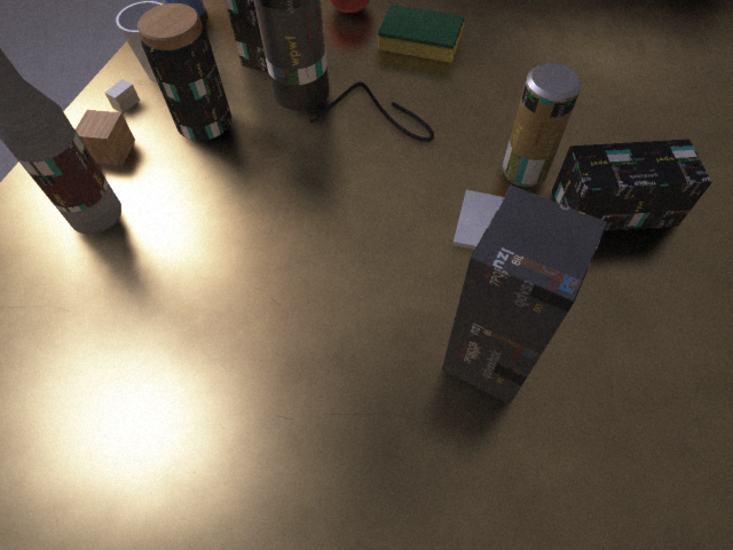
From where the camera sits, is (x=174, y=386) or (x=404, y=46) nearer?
(x=174, y=386)

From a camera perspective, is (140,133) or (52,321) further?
(140,133)

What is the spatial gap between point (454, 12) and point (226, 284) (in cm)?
55.1

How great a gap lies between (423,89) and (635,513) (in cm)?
54.5

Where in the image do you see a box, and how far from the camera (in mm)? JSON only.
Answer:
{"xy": [632, 182], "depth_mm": 537}

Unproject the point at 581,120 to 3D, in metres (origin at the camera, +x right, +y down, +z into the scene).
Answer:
(0.273, -0.196, 0.688)

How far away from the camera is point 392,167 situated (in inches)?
25.68

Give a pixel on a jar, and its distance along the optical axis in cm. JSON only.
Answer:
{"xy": [186, 70], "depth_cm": 59.1}

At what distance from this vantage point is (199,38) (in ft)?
1.919

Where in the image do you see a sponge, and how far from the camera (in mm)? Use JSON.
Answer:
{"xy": [420, 32], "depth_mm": 744}

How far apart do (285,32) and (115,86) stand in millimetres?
252

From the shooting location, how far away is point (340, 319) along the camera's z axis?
546mm

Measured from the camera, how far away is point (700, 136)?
0.669 metres

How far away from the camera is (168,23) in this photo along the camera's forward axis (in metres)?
0.573

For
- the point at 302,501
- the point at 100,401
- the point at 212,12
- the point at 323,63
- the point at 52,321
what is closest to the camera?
the point at 302,501

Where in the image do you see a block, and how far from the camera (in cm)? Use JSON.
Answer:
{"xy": [123, 96], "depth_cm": 70.0}

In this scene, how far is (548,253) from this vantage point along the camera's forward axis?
0.351m

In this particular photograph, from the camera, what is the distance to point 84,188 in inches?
21.99

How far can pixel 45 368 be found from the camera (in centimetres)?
52.4

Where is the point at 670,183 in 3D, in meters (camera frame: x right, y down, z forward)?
(0.301, -0.090, 0.535)

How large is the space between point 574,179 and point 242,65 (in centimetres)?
47.8
